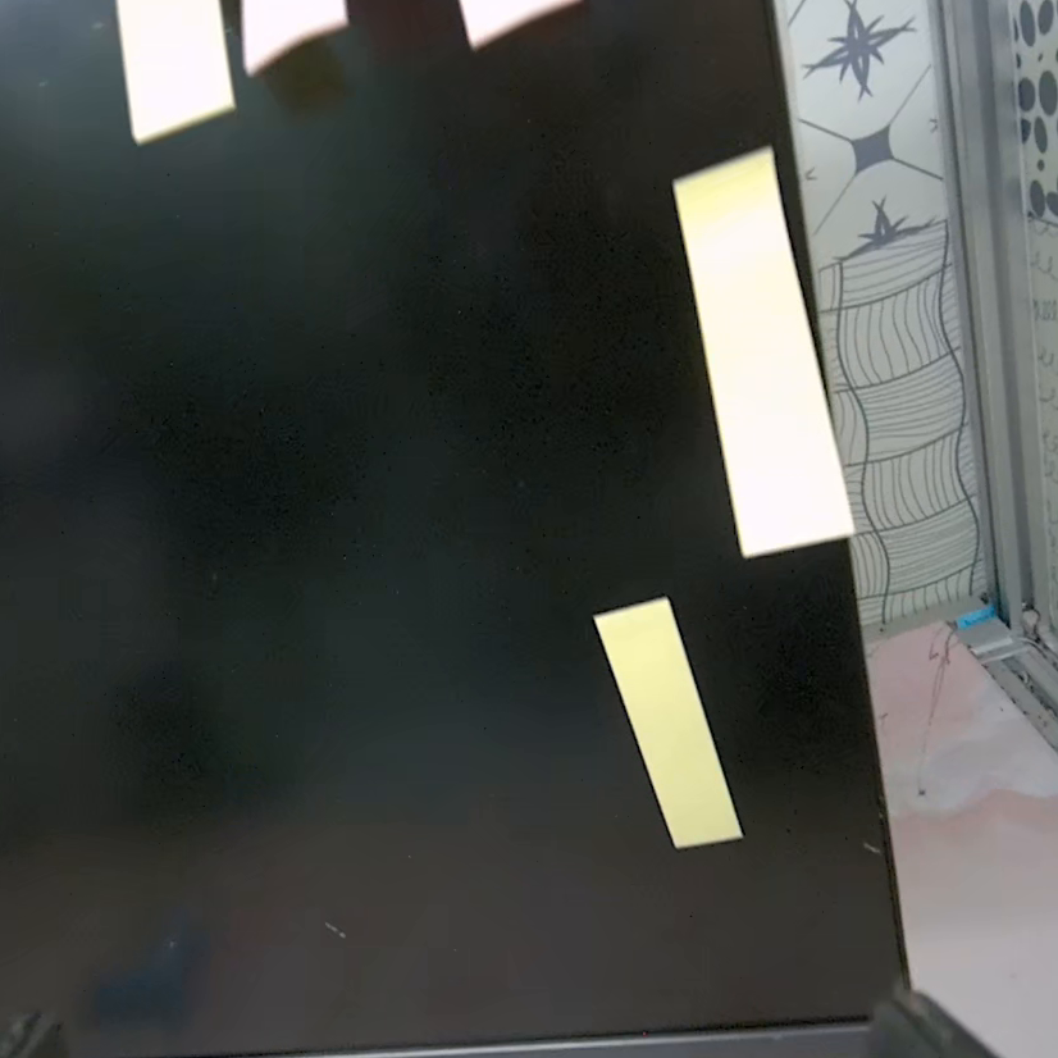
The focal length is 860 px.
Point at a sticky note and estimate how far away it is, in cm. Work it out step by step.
Position in the image: (746, 288)
Edges: (722, 164), (798, 546)
Size in the image = sqrt((798 - 722)^2 + (546 - 164)^2) = 389 px
Actual size ≈ 7.3 cm
Distance = focal length * actual size / size in the image = 860 * 7.3 / 389 = 16.1 cm
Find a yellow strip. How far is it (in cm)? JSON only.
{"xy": [174, 48], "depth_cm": 15.0}
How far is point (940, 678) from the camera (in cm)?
59.6
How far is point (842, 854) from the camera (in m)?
0.241
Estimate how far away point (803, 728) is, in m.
0.224
